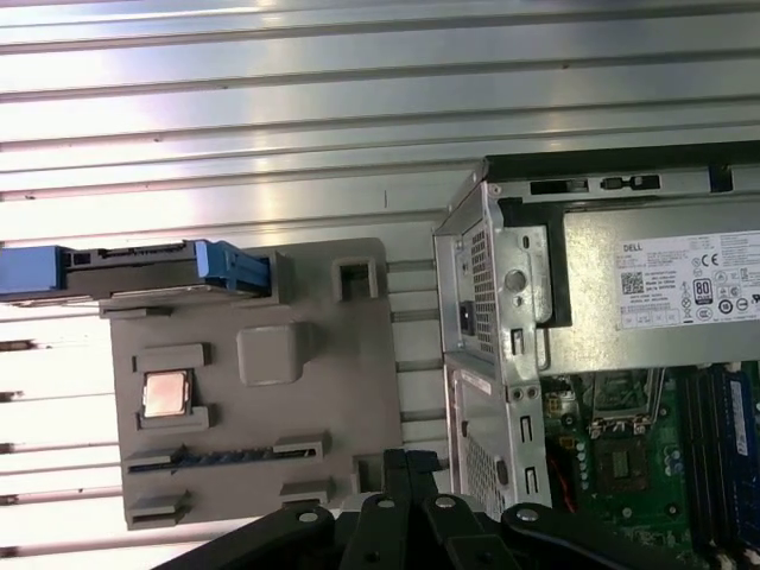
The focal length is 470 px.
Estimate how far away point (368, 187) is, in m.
0.380
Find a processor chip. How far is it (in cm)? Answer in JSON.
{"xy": [168, 388], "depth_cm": 35.4}
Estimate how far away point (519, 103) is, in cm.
38.5
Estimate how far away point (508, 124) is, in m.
0.385
